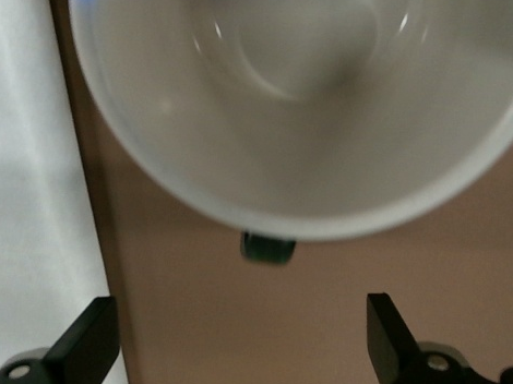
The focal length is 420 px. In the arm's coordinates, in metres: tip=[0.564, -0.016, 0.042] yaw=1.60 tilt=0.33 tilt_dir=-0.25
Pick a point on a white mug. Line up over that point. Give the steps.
White mug: pixel (315, 57)
Where the gripper would land: (257, 226)
Offset right in the picture ≈ 0.026 m
Offset up in the picture ≈ 0.084 m
Picture right, in the arm's axes = (cos(yaw), sin(yaw)) = (cos(1.60), sin(1.60)) = (-0.029, 1.000)
Picture up, in the arm's axes = (-sin(yaw), cos(yaw)) = (-1.000, -0.029)
Move = offset right * picture right + offset up * picture up = 0.026 * (-0.029, 1.000) + 0.084 * (-1.000, -0.029) = (-0.085, 0.024) m
Target = tip + move = (0.564, -0.016) + (-0.085, 0.024) = (0.479, 0.008) m
Length of the move = sqrt((-0.085)^2 + 0.024^2) = 0.088 m
Lined up before the move (within 0.02 m)? 0.088 >= 0.02, so no
